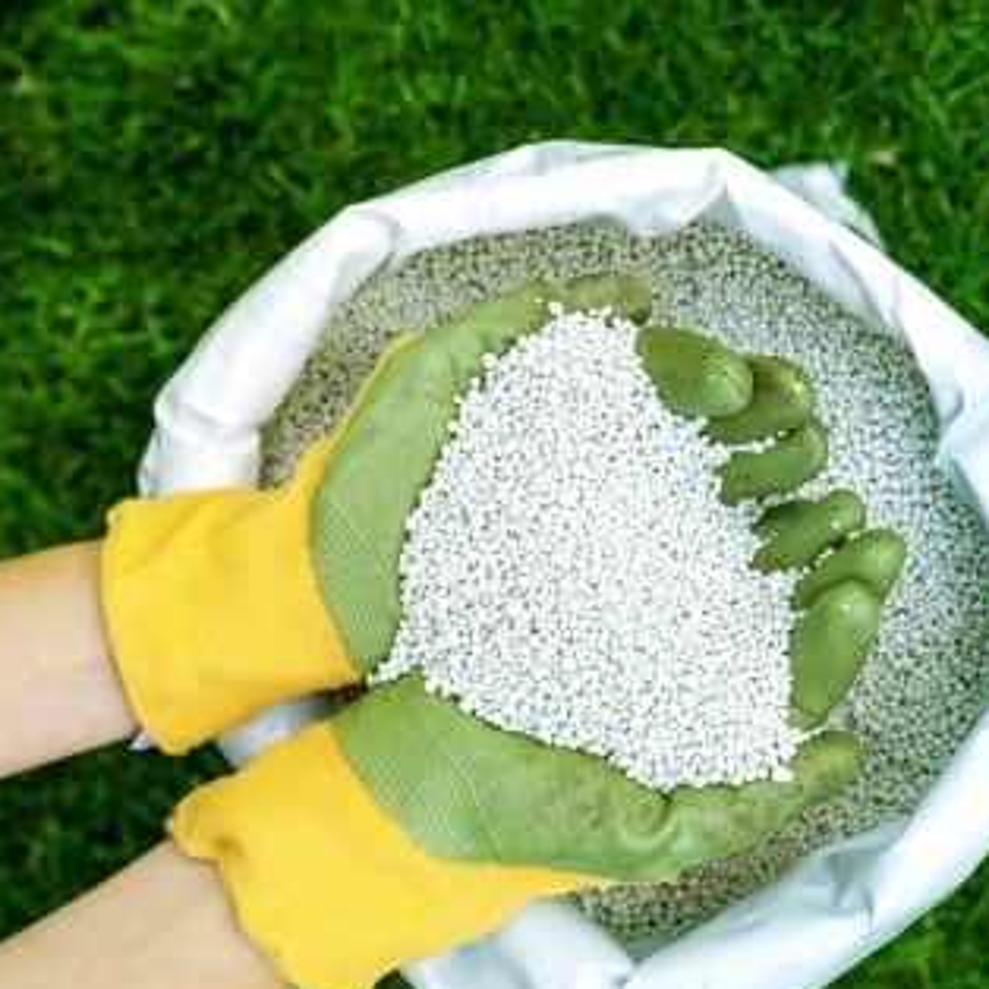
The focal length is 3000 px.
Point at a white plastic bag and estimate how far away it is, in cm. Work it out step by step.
Pixel: (839, 889)
Opposite edges: (518, 152), (829, 974)
Apparent size = sqrt((829 - 518)^2 + (974 - 152)^2) = 879 px
True size ≈ 29.7 cm
Distance from the camera = focal length * true size / apparent size = 3000 * 29.7 / 879 = 101.4 cm
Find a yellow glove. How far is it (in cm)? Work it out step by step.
Pixel: (448, 829)
Opposite edges: (190, 855), (851, 773)
Apparent size = sqrt((851 - 190)^2 + (855 - 773)^2) = 666 px
True size ≈ 21.4 cm
Distance from the camera = focal length * true size / apparent size = 3000 * 21.4 / 666 = 96.4 cm
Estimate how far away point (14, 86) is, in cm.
116.2
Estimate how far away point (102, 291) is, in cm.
116.3
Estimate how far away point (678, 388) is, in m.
0.992
